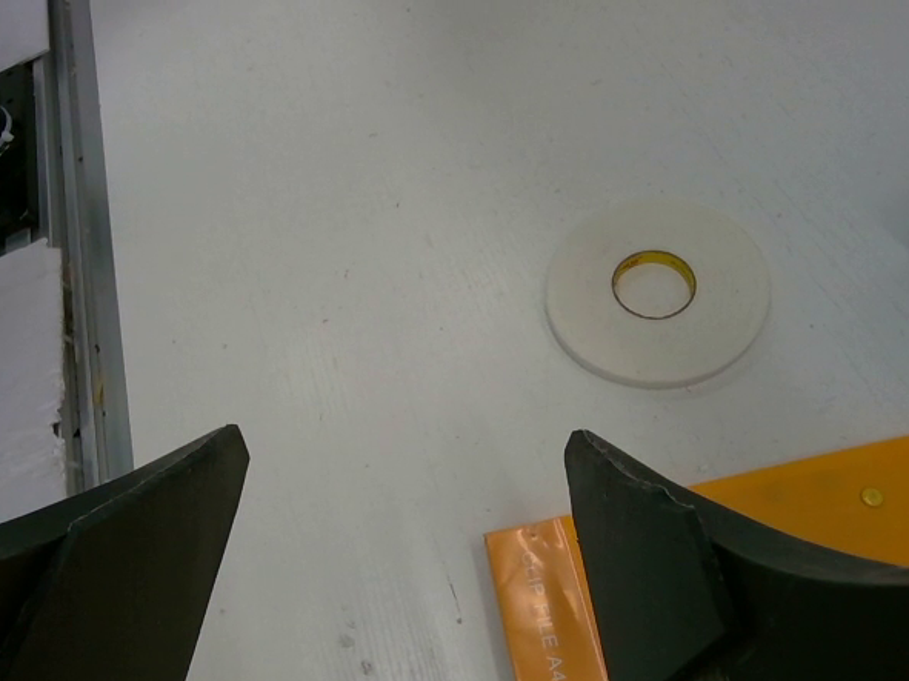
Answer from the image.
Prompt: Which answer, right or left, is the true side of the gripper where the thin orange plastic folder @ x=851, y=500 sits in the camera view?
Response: Right

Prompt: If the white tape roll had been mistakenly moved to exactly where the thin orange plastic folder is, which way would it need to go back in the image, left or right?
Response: Left

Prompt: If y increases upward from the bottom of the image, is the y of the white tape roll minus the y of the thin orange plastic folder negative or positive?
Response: Positive

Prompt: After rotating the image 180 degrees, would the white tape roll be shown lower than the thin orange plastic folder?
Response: Yes

